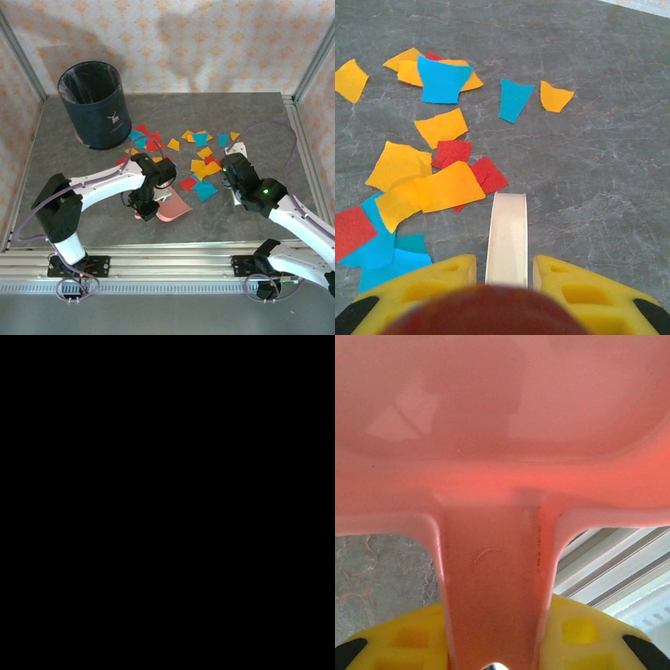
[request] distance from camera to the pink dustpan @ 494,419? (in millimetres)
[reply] 81
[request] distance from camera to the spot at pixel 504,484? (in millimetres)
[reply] 66
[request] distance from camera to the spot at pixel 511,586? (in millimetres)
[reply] 64
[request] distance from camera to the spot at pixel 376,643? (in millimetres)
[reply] 60
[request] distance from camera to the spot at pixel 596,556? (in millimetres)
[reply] 195
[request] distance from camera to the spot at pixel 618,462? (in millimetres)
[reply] 81
